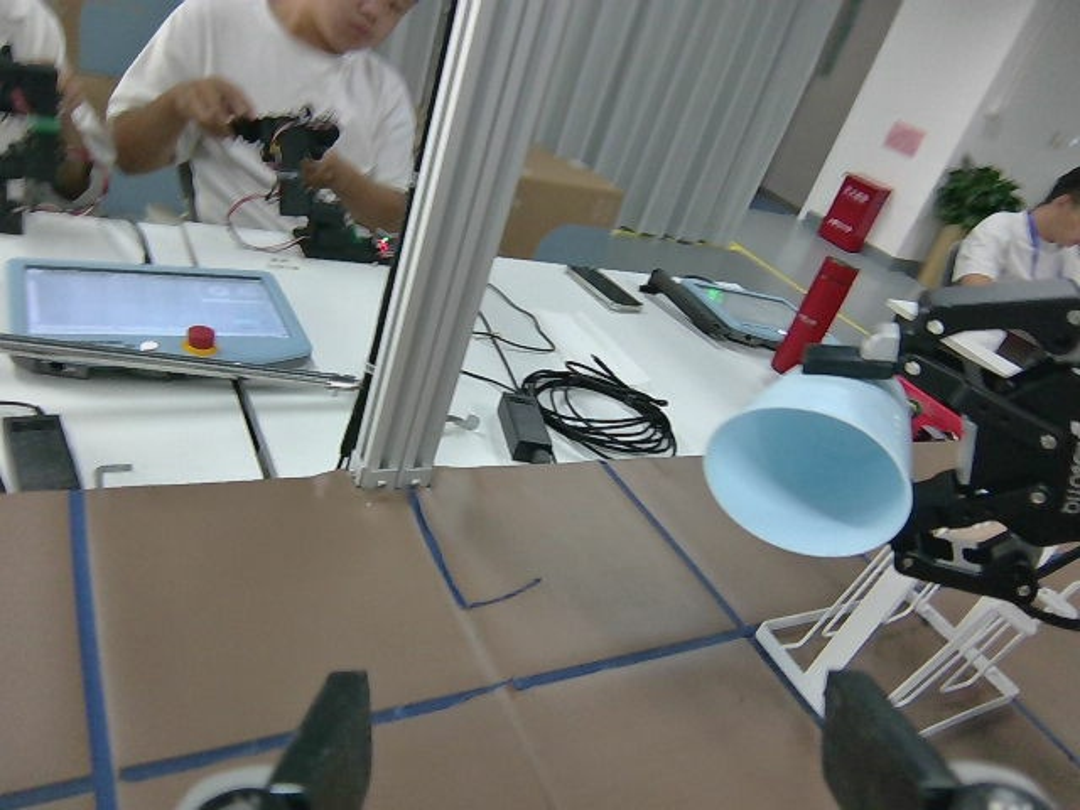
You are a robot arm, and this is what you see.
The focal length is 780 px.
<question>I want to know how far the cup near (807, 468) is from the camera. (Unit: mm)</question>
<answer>393</answer>
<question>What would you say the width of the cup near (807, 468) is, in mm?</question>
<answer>93</answer>
